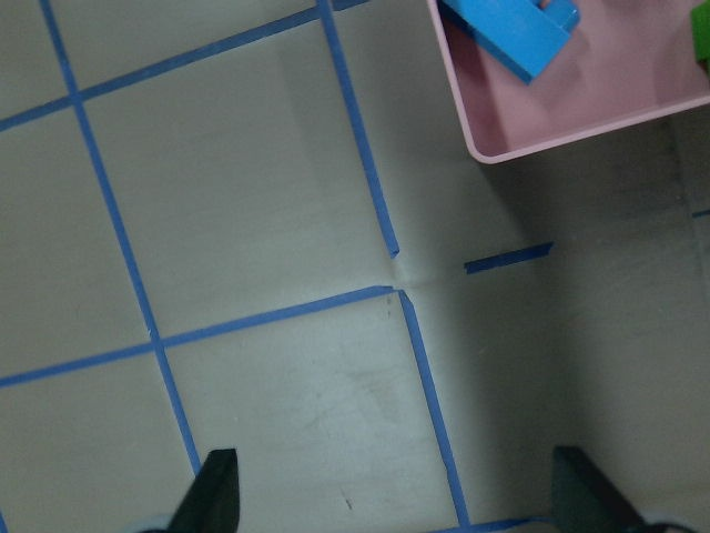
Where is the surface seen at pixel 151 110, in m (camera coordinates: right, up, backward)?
(-0.184, 0.141, -0.458)

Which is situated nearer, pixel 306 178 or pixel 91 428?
pixel 306 178

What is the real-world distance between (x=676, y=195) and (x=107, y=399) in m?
0.542

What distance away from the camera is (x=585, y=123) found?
0.407 metres

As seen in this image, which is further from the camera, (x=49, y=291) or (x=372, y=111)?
(x=49, y=291)

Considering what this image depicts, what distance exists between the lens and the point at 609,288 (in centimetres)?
42.6

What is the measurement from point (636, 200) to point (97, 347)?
0.501 m

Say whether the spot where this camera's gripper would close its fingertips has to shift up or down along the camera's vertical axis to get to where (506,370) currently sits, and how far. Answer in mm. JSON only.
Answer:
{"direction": "down", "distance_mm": 31}

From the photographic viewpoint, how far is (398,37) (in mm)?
420

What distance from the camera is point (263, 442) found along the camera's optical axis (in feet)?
1.602

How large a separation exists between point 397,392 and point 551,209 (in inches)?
8.12

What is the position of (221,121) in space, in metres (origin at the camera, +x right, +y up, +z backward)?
(-0.120, 0.129, -0.451)

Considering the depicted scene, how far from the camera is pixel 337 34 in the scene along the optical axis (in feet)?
1.398

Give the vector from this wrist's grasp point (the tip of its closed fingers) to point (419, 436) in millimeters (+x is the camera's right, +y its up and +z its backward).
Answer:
(44, -95, -306)

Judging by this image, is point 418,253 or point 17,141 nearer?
point 418,253

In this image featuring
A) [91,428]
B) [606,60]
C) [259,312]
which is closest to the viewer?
[606,60]

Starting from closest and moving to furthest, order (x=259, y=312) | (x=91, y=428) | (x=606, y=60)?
(x=606, y=60)
(x=259, y=312)
(x=91, y=428)

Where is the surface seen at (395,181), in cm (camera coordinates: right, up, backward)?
(3.2, 7.4, -43.7)

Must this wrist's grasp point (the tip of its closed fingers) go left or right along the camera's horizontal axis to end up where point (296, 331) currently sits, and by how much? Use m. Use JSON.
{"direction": "left", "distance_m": 0.068}

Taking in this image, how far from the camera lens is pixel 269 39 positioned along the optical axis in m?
0.435

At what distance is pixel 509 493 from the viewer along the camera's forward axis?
0.463m

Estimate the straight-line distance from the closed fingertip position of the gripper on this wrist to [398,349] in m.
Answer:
0.299

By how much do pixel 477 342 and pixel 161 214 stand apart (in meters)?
0.306

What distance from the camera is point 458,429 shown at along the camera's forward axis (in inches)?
18.14

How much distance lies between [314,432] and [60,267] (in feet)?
0.948

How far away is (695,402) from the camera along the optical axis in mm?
429

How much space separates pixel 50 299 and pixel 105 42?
0.805 ft
